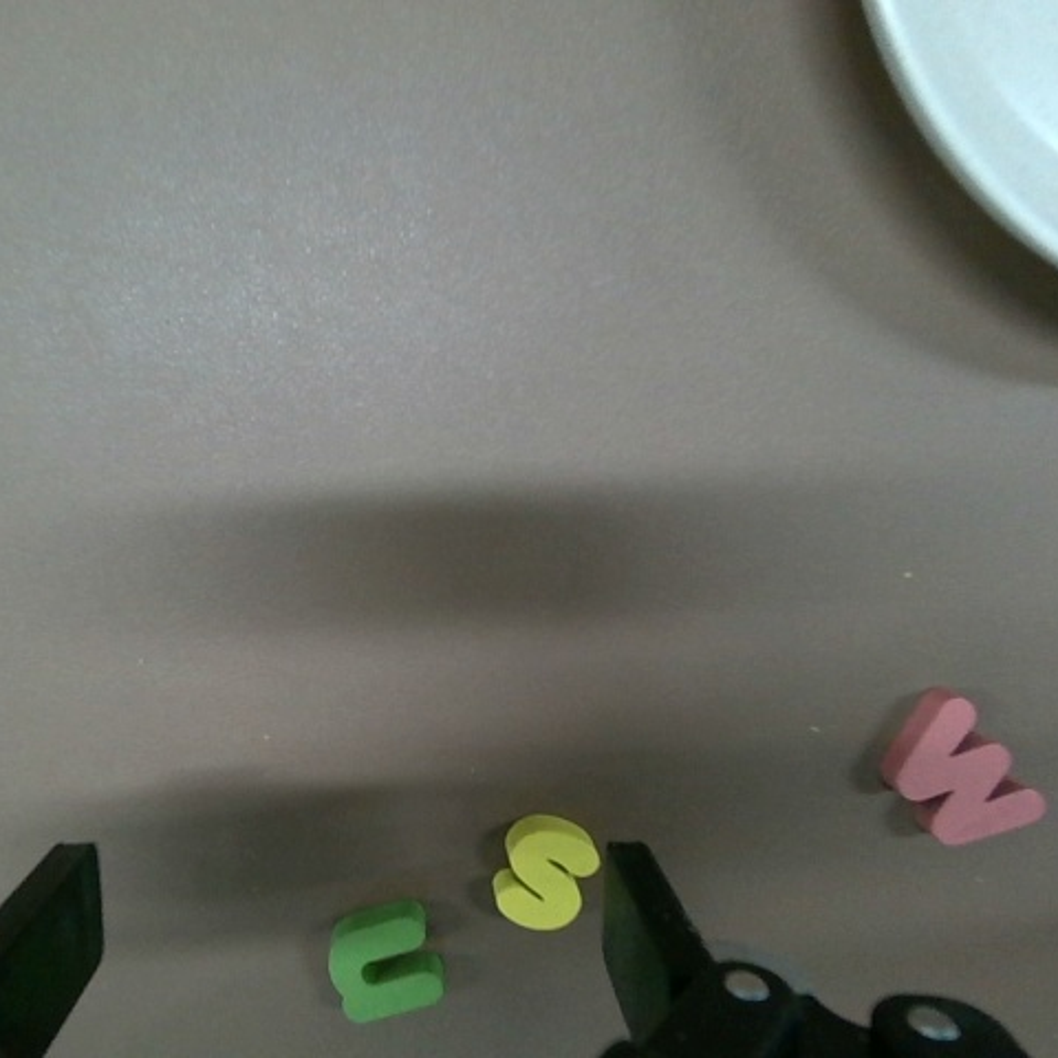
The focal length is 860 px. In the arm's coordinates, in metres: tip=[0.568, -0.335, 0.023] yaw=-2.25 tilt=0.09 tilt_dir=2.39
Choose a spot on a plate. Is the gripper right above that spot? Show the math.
Plate: at (1001, 78)
Spot straight below the gripper: (363, 785)
Gap right in the image ≈ 0.126 m
Gap up in the image ≈ 0.147 m
Image right, in the arm's axes = (cos(yaw), sin(yaw)) = (cos(-2.25), sin(-2.25)) = (-0.628, -0.778)
Image up, in the arm's axes = (-sin(yaw), cos(yaw)) = (0.778, -0.628)
Move = gap right * image right + gap up * image up = 0.126 * (-0.628, -0.778) + 0.147 * (0.778, -0.628) = (0.035, -0.190) m
Target = tip + move = (0.568, -0.335) + (0.035, -0.190) = (0.603, -0.525) m
Length of the move = sqrt(0.035^2 + (-0.190)^2) = 0.193 m
Lined up (within 0.02 m)? 0.193 >= 0.02, so no
